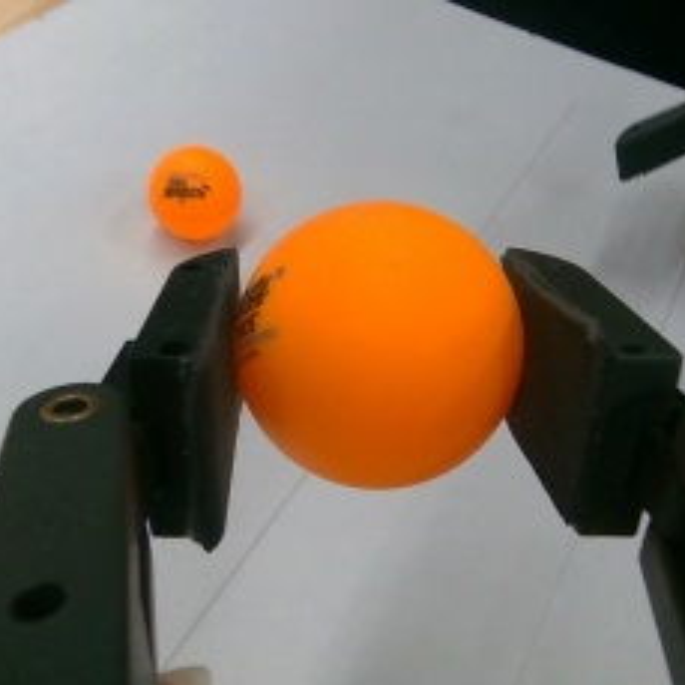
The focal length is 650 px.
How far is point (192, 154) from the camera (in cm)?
27.1
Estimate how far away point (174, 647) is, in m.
0.194
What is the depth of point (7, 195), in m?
0.300
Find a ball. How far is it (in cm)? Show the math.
Position in the image: (195, 180)
Opposite edges: (148, 194), (240, 194)
Span in pixels = 240 - 148 = 92 px
Real span ≈ 3.8 cm
Depth = focal length × real span / span in pixels = 650 × 3.8 / 92 = 26.8 cm
